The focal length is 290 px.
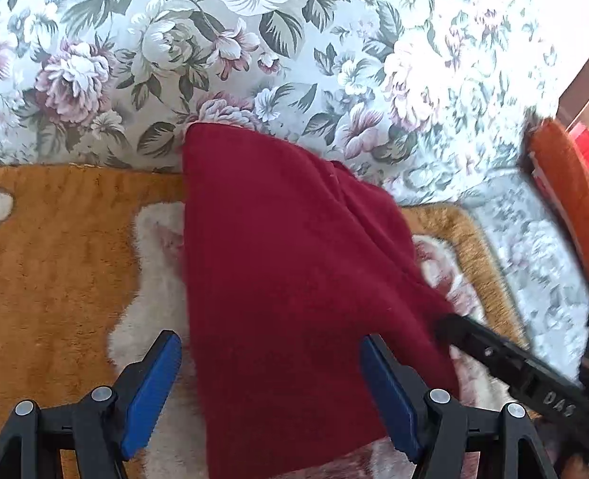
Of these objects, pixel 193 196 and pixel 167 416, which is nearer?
pixel 167 416

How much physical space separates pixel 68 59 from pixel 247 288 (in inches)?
10.16

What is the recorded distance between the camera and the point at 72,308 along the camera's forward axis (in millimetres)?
149

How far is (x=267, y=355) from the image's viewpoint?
0.138m

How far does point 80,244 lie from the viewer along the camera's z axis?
0.181 meters

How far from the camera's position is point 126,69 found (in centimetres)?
19.4

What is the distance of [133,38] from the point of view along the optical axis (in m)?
0.182

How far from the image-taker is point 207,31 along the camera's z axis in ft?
0.679

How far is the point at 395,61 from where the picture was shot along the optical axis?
0.288 m

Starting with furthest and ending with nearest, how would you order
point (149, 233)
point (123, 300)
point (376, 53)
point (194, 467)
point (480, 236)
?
point (480, 236) → point (376, 53) → point (149, 233) → point (123, 300) → point (194, 467)

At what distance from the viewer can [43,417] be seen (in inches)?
1.95

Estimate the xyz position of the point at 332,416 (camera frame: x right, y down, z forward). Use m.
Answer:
(0.021, 0.087, 0.125)

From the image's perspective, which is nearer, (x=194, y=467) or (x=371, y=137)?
(x=194, y=467)

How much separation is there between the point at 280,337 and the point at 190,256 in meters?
0.073

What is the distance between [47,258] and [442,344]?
290mm

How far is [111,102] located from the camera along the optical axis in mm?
205

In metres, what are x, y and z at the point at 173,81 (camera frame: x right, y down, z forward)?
(-0.104, -0.145, 0.219)

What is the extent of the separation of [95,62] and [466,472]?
1.629 ft

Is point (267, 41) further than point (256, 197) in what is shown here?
Yes

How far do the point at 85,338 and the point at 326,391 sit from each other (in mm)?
149

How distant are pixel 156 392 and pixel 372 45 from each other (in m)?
0.360

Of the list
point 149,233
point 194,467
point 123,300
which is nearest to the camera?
point 194,467

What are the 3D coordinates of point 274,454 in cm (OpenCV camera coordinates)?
(-0.8, 10.1, 11.1)
